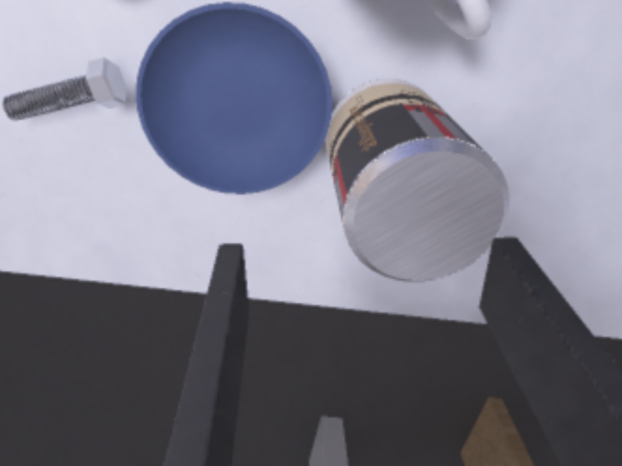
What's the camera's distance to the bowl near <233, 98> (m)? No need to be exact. 0.28
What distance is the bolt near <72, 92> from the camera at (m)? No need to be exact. 0.26
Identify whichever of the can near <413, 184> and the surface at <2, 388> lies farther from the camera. surface at <2, 388>
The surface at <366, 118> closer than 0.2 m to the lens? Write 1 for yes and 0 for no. 0
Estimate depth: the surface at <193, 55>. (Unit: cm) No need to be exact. 26
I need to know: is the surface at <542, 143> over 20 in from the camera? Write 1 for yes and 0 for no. 0
